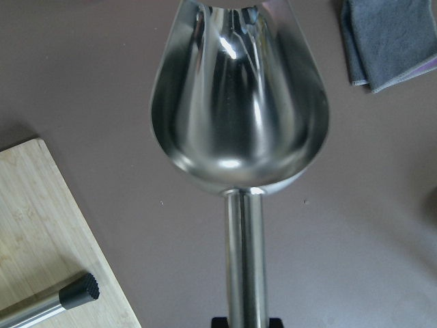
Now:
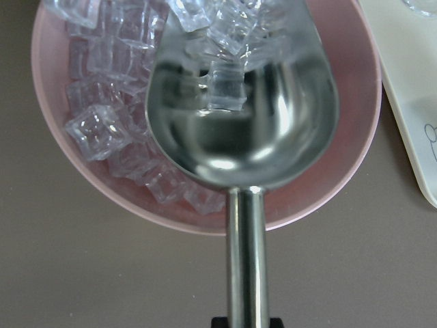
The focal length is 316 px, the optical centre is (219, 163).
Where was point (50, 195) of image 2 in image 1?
out of view
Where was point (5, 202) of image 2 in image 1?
out of view
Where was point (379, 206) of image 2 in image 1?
out of view
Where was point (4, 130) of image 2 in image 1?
out of view
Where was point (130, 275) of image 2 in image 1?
[77, 30]
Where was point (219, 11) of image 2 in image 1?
out of view
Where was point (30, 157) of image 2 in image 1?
out of view
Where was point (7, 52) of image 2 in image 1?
out of view
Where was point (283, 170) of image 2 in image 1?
moved
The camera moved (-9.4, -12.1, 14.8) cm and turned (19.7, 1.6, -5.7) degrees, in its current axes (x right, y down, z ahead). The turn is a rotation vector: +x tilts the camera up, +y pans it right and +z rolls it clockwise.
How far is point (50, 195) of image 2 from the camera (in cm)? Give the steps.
Match in image 1: out of view, so can't triangulate
Depth ≈ 23.5 cm
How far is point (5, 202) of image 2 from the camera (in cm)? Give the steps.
Match in image 1: out of view, so can't triangulate
Depth ≈ 22.8 cm
